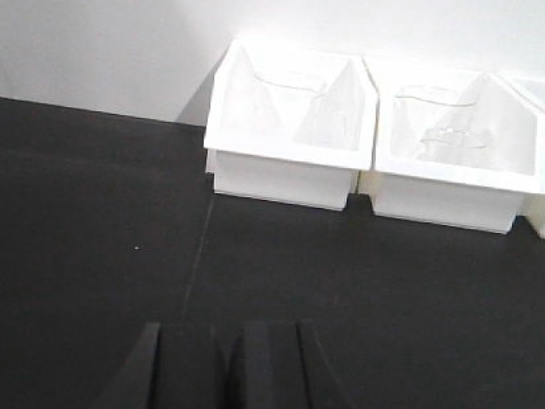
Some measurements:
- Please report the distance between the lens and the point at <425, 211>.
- 63.6 centimetres
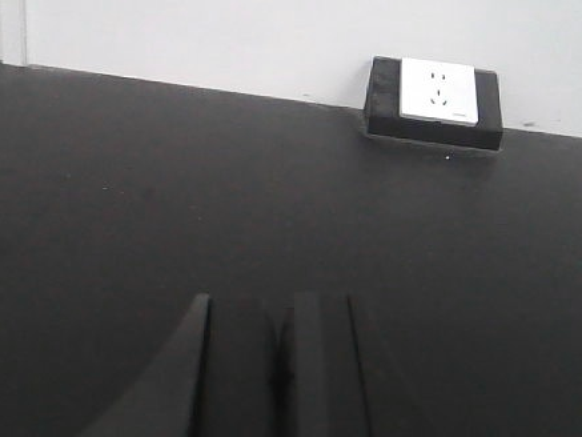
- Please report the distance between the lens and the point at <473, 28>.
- 74.9 centimetres
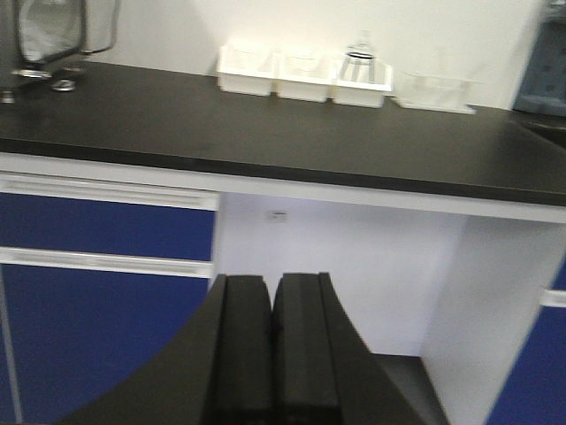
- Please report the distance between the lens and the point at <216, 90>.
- 117.2 centimetres
